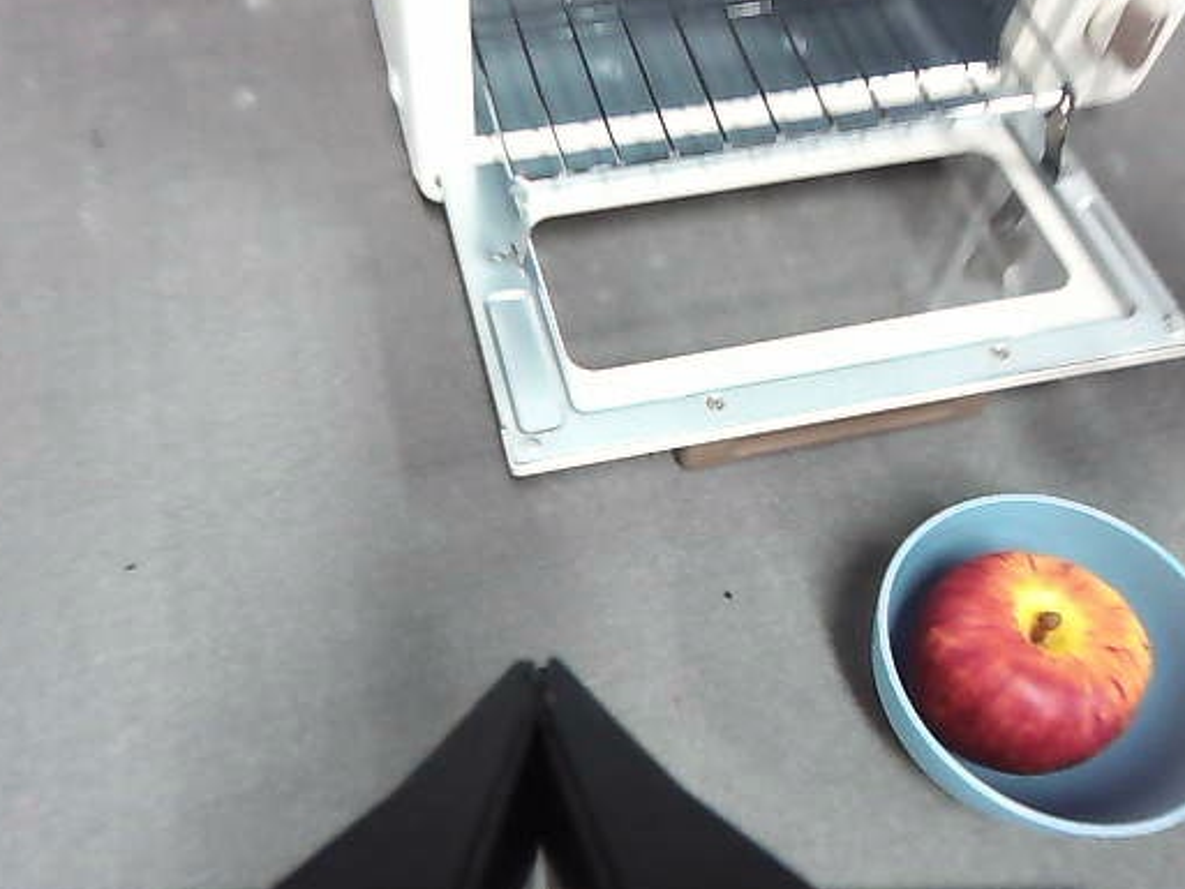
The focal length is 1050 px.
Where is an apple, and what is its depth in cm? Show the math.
Position in the image: (1031, 652)
Edges: (1033, 555), (1033, 772)
Size in the image = 772 - 555 = 217 px
True size ~ 7.2 cm
Distance = focal length * true size / size in the image = 1050 * 7.2 / 217 = 34.8 cm
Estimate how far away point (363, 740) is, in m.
0.38
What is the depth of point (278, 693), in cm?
39.1
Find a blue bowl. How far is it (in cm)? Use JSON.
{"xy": [1163, 770], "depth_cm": 34.9}
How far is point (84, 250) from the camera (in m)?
0.49
